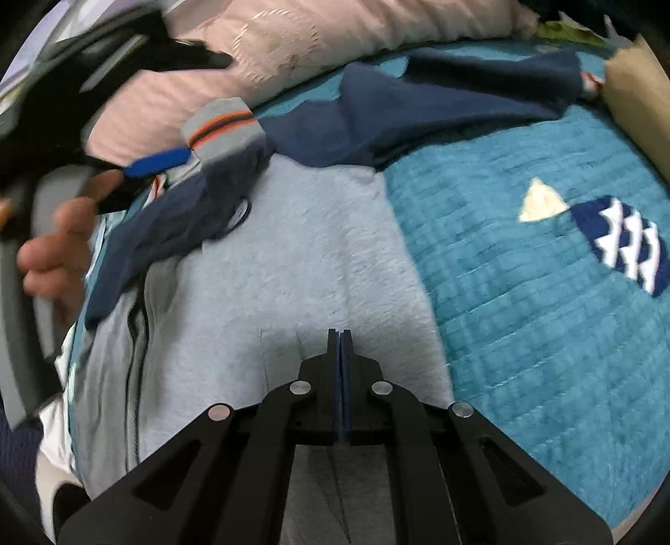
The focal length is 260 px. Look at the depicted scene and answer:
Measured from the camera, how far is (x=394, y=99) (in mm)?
217

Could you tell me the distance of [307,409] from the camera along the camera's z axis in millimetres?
72

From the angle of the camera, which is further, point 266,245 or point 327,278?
point 266,245

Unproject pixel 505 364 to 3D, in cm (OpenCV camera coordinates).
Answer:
(7.9, 4.2, 9.6)

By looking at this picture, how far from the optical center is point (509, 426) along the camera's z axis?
0.08 metres

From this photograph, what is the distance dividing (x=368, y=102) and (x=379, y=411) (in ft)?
0.85

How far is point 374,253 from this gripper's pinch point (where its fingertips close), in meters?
0.05

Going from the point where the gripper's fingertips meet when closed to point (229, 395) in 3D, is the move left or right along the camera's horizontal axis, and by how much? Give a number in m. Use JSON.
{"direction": "left", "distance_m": 0.063}

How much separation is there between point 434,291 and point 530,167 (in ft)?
0.40

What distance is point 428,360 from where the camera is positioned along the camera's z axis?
0.10 meters

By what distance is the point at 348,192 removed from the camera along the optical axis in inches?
6.95

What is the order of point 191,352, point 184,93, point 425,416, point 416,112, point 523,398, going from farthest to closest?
point 184,93
point 416,112
point 191,352
point 523,398
point 425,416

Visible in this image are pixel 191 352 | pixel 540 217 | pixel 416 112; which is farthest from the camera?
pixel 416 112

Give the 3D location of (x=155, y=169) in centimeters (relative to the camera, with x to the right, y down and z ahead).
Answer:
(-16.3, -9.4, 18.1)

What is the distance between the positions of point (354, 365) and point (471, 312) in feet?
0.21

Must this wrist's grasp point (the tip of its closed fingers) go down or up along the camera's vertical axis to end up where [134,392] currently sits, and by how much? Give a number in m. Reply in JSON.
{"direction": "down", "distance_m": 0.064}

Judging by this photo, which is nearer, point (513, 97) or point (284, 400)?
point (284, 400)

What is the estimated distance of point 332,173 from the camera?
194 millimetres

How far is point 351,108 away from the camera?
22.6 cm

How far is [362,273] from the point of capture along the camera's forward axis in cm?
13.9

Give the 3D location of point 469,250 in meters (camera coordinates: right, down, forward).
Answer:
(0.075, -0.013, 0.129)

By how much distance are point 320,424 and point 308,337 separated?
67 mm

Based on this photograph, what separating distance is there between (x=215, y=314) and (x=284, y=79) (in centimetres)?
35.0

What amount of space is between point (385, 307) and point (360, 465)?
0.08 meters

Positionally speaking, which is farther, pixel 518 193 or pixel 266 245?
pixel 266 245

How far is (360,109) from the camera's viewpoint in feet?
0.72

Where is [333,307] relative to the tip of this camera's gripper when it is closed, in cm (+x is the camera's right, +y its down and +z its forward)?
(-0.1, -1.9, 0.7)
